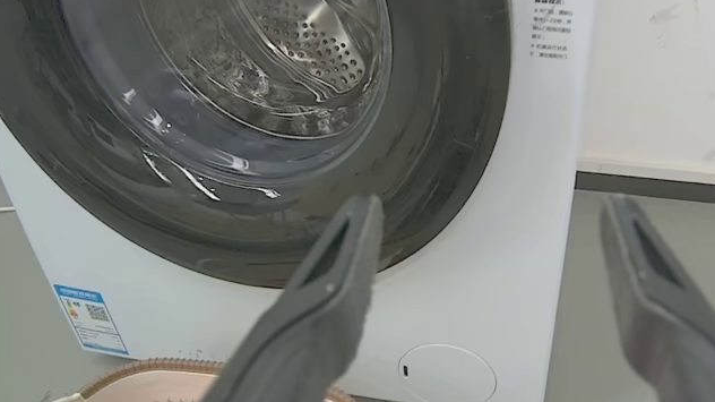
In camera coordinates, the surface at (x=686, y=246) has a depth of 36in.
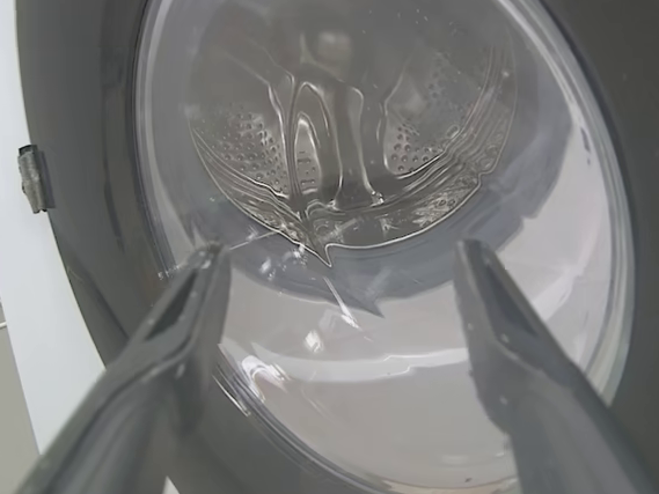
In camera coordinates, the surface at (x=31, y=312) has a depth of 20in.
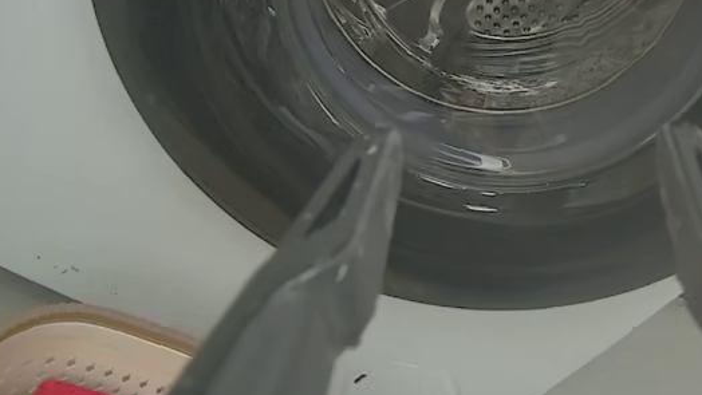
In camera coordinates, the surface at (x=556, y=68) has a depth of 19in.
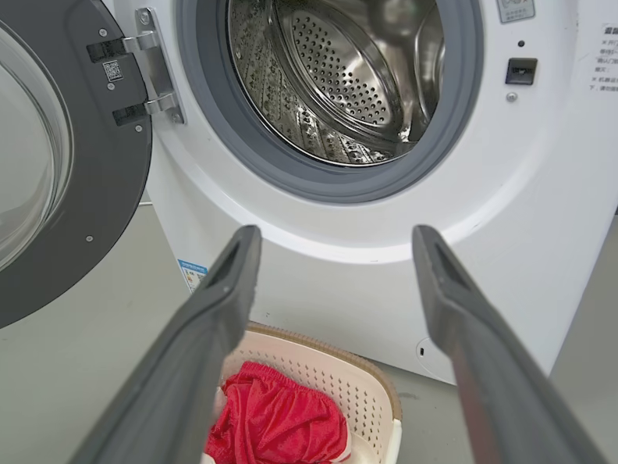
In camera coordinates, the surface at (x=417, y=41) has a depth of 27in.
